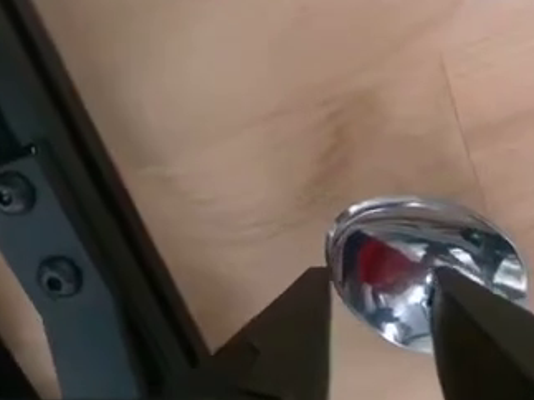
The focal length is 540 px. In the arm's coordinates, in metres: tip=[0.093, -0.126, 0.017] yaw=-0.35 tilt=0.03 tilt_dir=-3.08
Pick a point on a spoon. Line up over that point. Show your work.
Spoon: at (399, 237)
Going straight down, the gripper lands at: (370, 259)
Offset right in the picture: about 0.006 m
Offset up in the picture: about 0.006 m
Picture right, in the arm's axes = (cos(yaw), sin(yaw)) = (cos(-0.35), sin(-0.35)) = (0.939, -0.343)
Picture up, in the arm's axes = (-sin(yaw), cos(yaw)) = (0.343, 0.939)
Move = offset right * picture right + offset up * picture up = 0.006 * (0.939, -0.343) + 0.006 * (0.343, 0.939) = (0.008, 0.004) m
New position = tip + move = (0.093, -0.126) + (0.008, 0.004) = (0.101, -0.122) m
Length of the move = sqrt(0.008^2 + 0.004^2) = 0.009 m
Lined up to begin with (within 0.02 m)? 0.009 < 0.02, so yes
